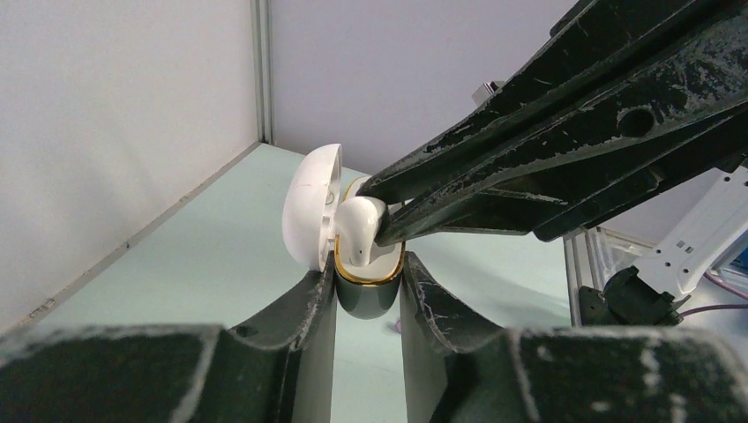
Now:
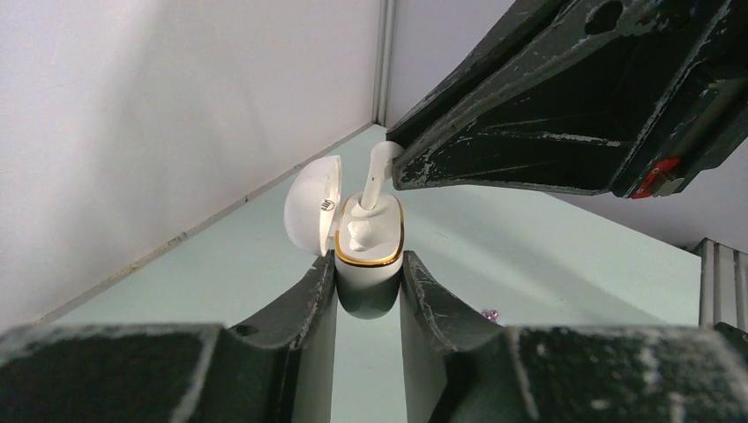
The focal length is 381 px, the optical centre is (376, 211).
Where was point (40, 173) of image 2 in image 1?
out of view
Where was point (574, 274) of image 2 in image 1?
[470, 267]
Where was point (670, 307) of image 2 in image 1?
[546, 282]
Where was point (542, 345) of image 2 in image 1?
on the gripper
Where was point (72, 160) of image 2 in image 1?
out of view
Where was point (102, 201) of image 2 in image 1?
out of view
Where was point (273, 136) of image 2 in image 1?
[151, 171]
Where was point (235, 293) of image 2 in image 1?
hidden
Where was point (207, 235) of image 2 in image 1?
[85, 296]
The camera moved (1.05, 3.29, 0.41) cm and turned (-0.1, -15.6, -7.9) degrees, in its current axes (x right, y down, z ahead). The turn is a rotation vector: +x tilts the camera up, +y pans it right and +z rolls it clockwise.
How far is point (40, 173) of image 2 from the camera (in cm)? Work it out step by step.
In image 1: out of view, so can't triangulate
Estimated depth ≈ 42.8 cm
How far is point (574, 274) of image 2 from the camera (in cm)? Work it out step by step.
In image 1: (470, 267)
Lens distortion: small
Corrected for the turn = (470, 267) rotated by (0.1, 15.6, 7.9) degrees = (581, 294)
Shift in y = 294 - 274 = 20 px
Pixels from centre = 294 - 211 = 83 px
Depth = (focal length * move down - pixels from centre * move ahead) / shift = (381 * 3.29 - 83 * 0.41) / 20 = (1253.49 - 34.03) / 20 = 1219.46 / 20 = 61.0 cm
